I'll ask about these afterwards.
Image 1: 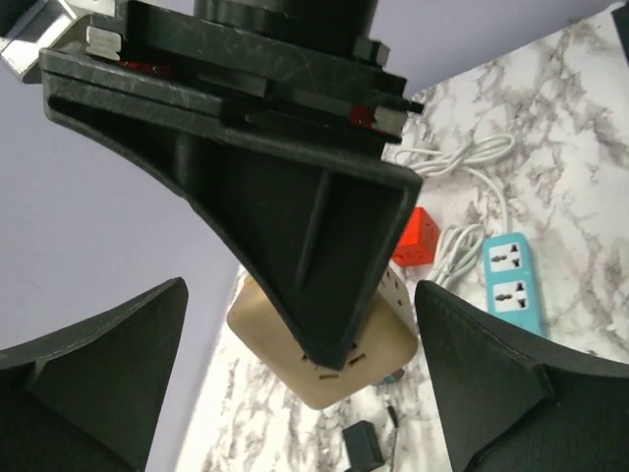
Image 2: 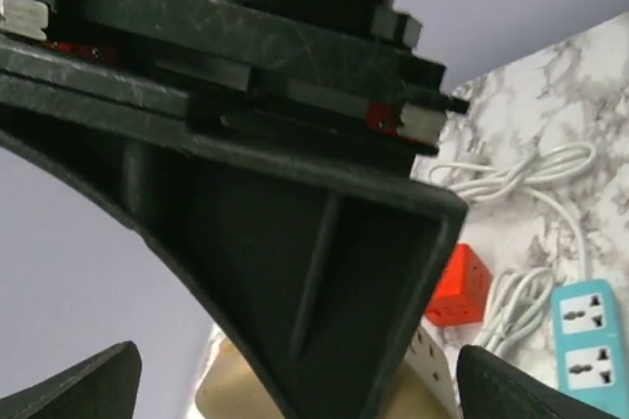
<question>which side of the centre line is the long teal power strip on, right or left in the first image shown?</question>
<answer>Right.</answer>
